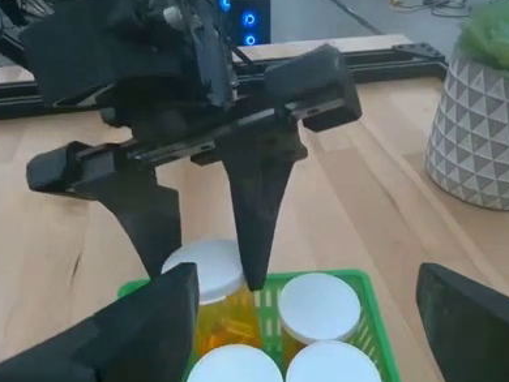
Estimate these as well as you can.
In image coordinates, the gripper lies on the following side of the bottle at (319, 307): left.
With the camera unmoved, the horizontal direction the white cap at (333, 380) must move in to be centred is left.
